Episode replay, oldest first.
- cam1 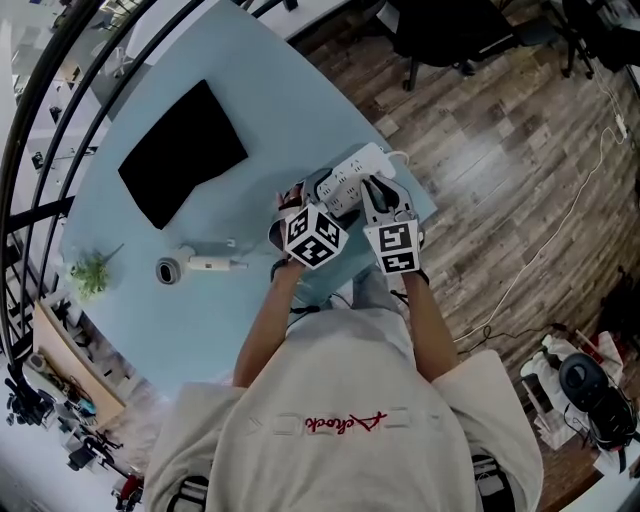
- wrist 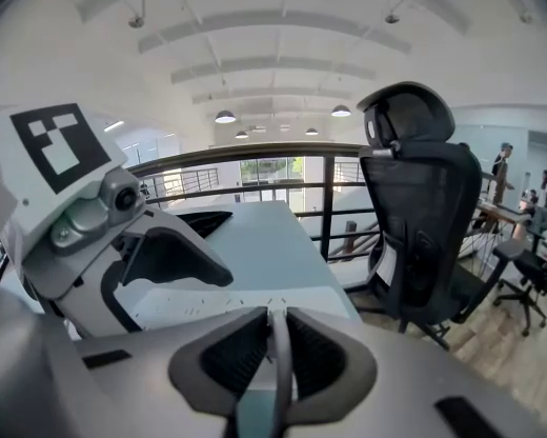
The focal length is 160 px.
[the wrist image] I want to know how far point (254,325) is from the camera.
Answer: Approximately 0.08 meters.
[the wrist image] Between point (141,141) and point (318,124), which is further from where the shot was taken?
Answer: Point (318,124).
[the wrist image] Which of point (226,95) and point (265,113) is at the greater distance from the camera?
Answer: Point (265,113).
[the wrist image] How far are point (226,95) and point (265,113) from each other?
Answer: Approximately 1.49 meters.
